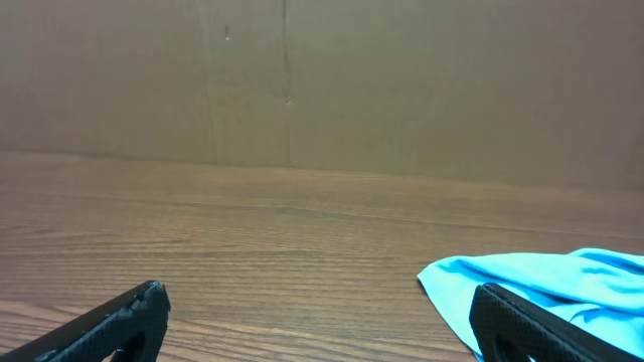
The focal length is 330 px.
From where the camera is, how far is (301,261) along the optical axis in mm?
390

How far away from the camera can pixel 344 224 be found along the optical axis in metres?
0.466

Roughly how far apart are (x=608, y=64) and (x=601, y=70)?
0.012 metres

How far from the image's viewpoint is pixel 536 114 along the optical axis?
0.558 metres

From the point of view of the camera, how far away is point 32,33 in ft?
1.913

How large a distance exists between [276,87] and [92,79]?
0.354 metres

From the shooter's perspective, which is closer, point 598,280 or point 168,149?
point 598,280

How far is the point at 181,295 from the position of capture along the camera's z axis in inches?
13.28

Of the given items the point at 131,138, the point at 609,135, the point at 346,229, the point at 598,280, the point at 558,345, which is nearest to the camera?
the point at 558,345

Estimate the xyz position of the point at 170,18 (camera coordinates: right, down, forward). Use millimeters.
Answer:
(-252, -273, 549)

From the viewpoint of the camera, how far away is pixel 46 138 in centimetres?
67.7

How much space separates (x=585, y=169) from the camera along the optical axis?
59.1 centimetres

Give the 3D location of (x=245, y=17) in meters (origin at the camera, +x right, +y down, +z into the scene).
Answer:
(-0.123, -0.268, 0.538)

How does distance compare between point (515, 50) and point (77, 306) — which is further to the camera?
point (515, 50)

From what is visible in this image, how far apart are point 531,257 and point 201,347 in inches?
13.25

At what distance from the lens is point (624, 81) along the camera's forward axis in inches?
20.59

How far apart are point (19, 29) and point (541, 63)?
35.62 inches
